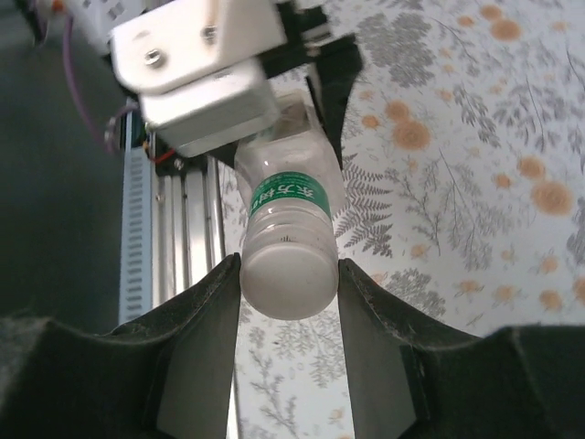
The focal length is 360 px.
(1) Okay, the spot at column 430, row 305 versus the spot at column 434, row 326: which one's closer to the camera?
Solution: spot at column 434, row 326
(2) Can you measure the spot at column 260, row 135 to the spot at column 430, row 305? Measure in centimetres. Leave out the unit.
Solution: 27.2
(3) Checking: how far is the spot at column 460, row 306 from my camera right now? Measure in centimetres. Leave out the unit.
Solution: 37.1
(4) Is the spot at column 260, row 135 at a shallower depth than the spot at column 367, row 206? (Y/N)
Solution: Y.
